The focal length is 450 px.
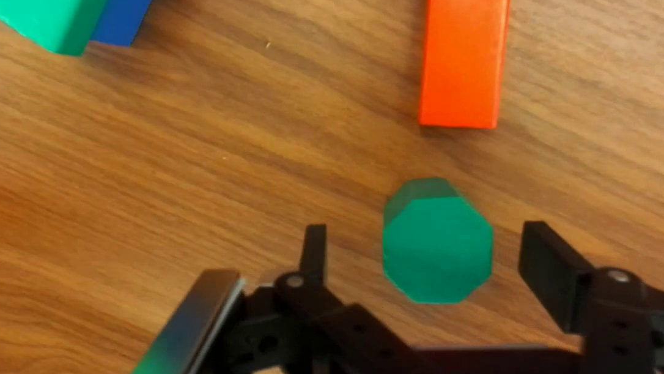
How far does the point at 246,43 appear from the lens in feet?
0.660

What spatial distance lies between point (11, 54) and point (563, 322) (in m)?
0.257

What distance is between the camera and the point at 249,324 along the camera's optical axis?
11.1cm

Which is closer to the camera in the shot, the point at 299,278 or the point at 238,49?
the point at 299,278

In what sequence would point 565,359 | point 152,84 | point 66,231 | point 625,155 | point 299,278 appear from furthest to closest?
point 66,231, point 152,84, point 625,155, point 299,278, point 565,359

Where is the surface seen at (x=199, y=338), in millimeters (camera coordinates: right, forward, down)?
(-28, 96, 32)

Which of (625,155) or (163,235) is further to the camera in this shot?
(163,235)

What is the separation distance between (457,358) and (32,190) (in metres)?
0.225

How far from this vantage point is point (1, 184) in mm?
232

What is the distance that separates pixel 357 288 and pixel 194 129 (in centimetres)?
10.7

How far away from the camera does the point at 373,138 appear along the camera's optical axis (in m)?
0.201

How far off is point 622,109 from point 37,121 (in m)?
0.265

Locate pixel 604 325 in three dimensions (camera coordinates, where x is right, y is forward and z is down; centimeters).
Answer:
(5.6, 9.0, 2.9)

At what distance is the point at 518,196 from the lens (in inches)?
7.75

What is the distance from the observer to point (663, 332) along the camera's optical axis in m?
0.109

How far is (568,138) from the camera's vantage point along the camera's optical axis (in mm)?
190

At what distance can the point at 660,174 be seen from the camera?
0.187 metres

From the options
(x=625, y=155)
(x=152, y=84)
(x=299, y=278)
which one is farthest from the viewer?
(x=152, y=84)

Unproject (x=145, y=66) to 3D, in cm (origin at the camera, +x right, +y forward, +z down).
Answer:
(-8.5, 21.0, -5.5)

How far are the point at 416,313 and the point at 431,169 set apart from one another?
7.1cm

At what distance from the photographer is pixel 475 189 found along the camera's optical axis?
19.9cm

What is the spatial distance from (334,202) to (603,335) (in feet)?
0.444
